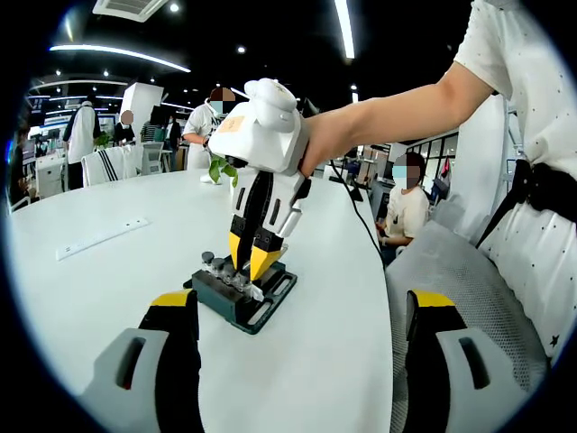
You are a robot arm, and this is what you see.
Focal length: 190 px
Operator: The spot at 339,215 is how far from the vise at pixel 242,301? Use centimetres. A rough figure will do. Leave out the unit.
Robot: 64
Operator: Given the spot at 190,188 and the spot at 254,284, return the one closer to the camera.
Robot: spot at 254,284
Operator: The vise at pixel 242,301 is how far from the camera? Use centimetres. A rough figure will do. Leave out the unit.
Robot: 21
Operator: Next: the spot at 339,215 or the spot at 422,254, which is closer to the camera?
Robot: spot at 422,254
